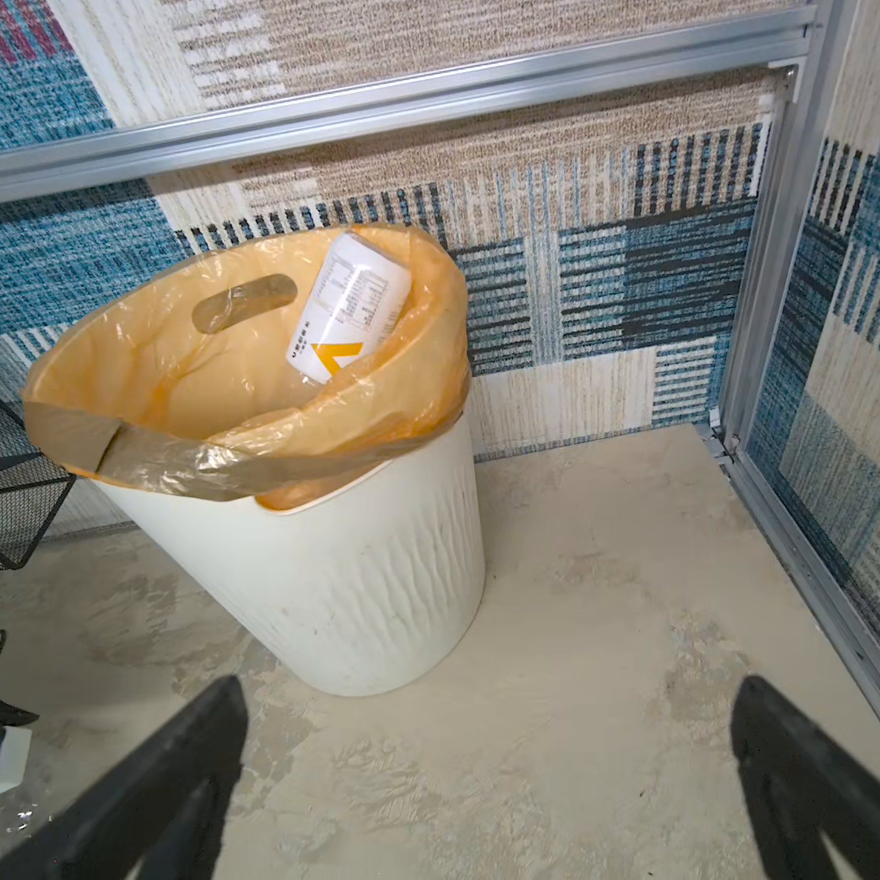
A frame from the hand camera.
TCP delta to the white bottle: left 99 millimetres / up 12 millimetres / forward 303 millimetres
